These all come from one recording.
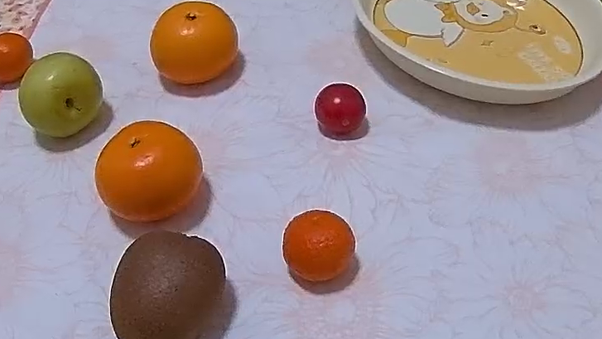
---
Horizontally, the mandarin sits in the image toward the left.
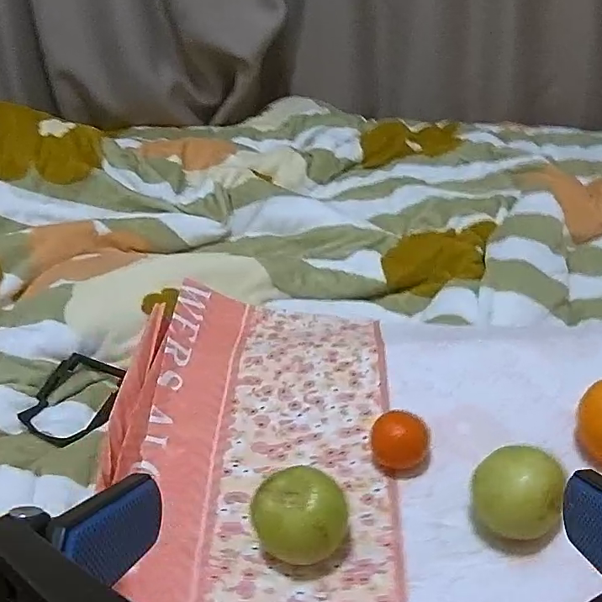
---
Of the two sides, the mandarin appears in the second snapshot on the right.
